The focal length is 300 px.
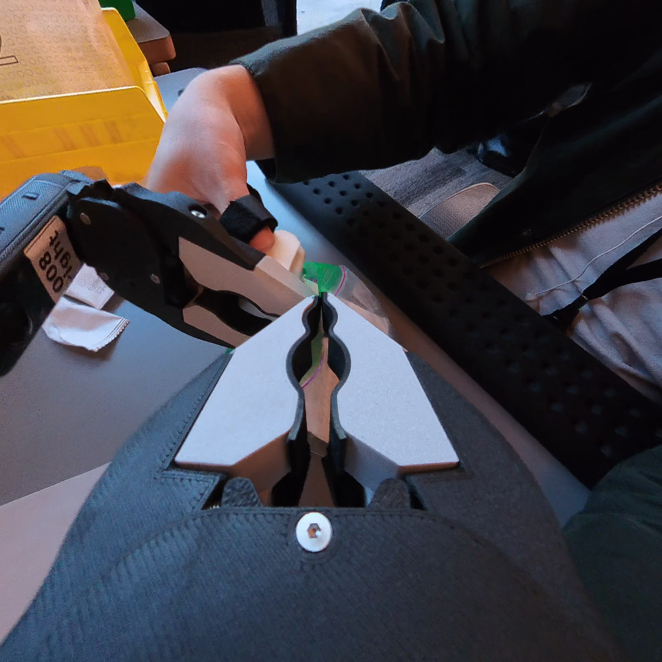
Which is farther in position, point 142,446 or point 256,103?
point 256,103

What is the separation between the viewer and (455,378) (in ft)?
0.928

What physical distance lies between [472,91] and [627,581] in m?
0.361

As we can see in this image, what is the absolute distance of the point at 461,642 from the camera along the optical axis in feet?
0.134

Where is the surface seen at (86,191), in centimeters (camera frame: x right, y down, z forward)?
(-11.9, -6.8, 14.1)

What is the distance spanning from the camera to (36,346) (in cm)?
26.0

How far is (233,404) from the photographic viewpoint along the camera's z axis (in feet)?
0.257

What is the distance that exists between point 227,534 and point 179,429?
3.0cm

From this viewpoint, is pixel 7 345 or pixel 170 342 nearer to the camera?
pixel 7 345

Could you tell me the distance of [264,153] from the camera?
0.793ft

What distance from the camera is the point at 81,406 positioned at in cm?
24.1

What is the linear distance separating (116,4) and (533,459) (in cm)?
91.4

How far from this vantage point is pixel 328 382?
0.179 metres

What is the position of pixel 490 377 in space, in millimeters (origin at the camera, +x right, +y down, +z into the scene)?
(142, 41, 271)

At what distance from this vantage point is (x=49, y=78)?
33.8 cm

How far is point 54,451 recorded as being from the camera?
0.737 feet

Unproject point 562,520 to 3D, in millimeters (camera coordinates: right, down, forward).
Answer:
(176, 143, 236)

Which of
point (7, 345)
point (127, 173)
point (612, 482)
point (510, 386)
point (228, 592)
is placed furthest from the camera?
point (127, 173)

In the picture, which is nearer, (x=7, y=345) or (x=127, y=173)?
(x=7, y=345)

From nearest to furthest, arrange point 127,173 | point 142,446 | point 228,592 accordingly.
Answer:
1. point 228,592
2. point 142,446
3. point 127,173

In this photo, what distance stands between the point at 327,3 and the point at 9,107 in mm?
3111

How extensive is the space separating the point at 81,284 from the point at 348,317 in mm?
302

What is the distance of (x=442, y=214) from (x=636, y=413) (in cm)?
39.4
